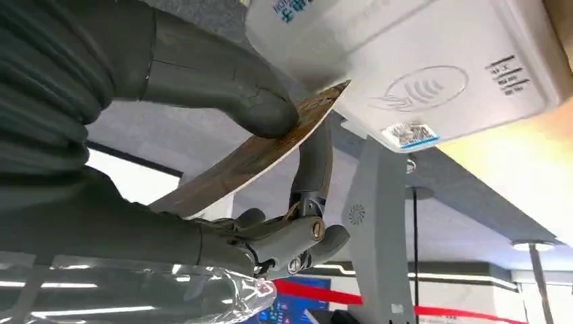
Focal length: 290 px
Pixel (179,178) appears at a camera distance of 2.66 m.
